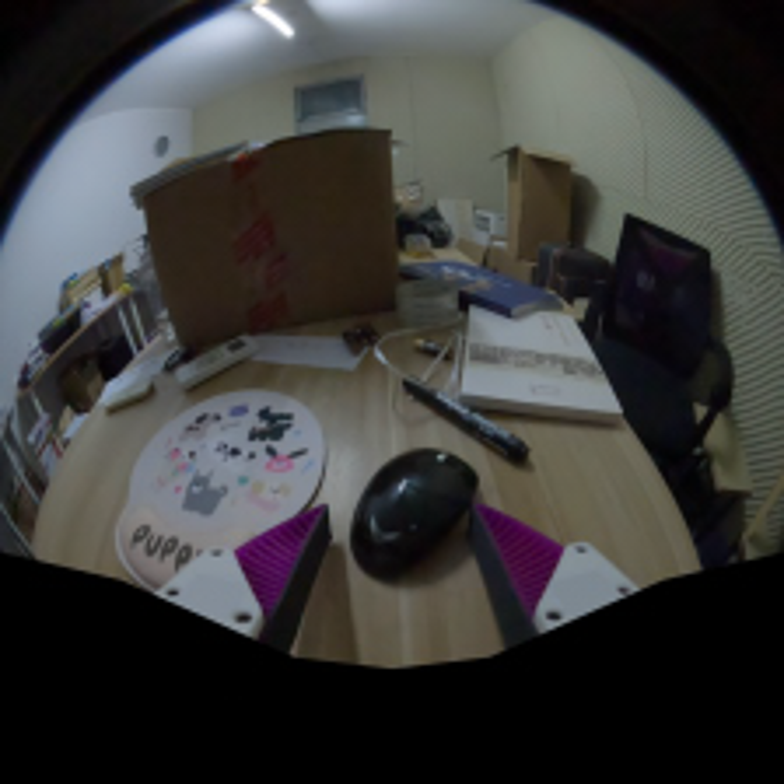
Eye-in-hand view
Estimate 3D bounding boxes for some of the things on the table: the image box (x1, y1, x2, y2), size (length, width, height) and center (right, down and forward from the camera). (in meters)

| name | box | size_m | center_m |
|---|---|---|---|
| black computer mouse | [350, 448, 480, 578] | [0.090, 0.056, 0.039] | [0.012, 0.079, 0.188] |
| black marker pen | [402, 378, 528, 462] | [0.130, 0.023, 0.015] | [0.064, 0.028, 0.270] |

